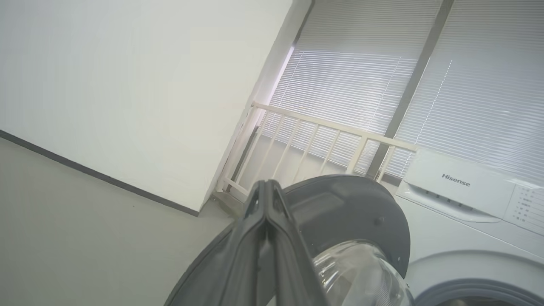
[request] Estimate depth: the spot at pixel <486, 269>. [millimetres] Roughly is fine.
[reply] 398mm.
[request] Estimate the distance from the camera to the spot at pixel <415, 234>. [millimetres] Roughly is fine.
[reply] 463mm.
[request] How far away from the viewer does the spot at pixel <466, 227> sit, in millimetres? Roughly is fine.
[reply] 419mm.
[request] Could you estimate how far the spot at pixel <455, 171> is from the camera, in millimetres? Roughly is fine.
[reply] 451mm.
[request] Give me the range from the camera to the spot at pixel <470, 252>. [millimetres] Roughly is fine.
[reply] 418mm.
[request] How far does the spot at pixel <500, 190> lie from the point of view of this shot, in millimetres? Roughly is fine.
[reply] 404mm.
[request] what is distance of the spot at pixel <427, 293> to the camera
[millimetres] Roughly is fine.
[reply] 447mm.
